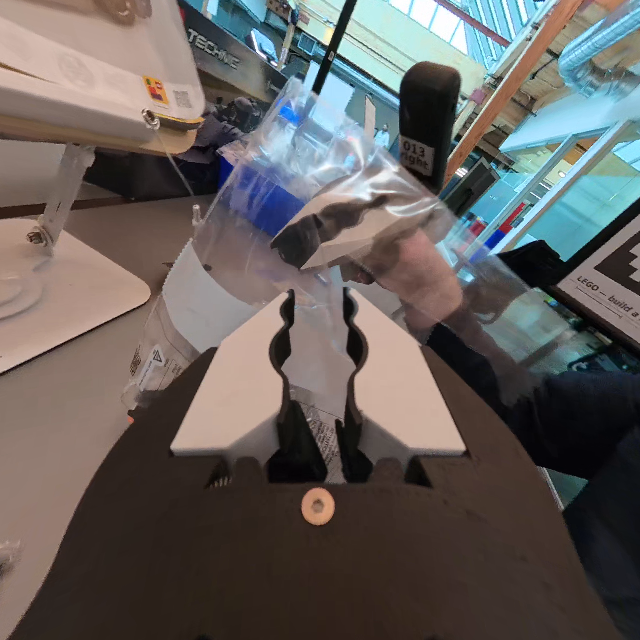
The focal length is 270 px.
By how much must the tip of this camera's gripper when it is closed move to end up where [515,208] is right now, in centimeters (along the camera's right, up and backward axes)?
(320.5, 181.6, -425.9)

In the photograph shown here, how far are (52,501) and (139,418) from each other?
169mm

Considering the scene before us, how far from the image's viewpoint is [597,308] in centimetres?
59.7

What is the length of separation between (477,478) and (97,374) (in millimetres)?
277

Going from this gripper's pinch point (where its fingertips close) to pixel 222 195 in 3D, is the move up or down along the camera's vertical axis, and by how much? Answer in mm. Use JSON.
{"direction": "up", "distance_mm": 71}

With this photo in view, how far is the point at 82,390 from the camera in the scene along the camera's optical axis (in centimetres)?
21.2

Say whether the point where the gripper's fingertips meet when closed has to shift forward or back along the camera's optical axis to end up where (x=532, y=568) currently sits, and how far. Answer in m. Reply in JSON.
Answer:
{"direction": "back", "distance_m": 0.109}

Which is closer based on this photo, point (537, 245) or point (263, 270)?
point (263, 270)

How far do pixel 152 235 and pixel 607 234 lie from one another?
90.0cm

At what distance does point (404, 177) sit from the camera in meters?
0.236

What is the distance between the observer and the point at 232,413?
7.1cm

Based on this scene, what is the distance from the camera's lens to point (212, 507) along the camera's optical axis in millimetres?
49

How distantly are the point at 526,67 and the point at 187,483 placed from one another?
451.2cm

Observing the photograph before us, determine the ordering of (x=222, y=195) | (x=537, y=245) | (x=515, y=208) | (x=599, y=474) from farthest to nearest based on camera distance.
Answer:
(x=515, y=208) → (x=537, y=245) → (x=599, y=474) → (x=222, y=195)

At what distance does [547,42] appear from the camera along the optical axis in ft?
8.949

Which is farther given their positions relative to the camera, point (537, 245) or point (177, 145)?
point (537, 245)

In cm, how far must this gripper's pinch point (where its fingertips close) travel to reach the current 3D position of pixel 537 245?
206.1

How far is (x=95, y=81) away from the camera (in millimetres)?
179

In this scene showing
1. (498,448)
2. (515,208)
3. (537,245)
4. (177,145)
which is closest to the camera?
(498,448)

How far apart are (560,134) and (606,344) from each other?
3782 millimetres

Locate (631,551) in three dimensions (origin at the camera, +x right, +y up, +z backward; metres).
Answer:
(0.288, -0.215, -0.249)

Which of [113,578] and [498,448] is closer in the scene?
[113,578]

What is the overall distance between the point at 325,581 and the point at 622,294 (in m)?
0.834

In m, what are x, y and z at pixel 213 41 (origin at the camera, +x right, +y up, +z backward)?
(-0.158, 0.414, -0.398)

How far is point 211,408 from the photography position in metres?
0.072

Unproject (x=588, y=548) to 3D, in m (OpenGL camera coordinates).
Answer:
(0.268, -0.228, -0.268)

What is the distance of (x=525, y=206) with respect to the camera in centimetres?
439.8
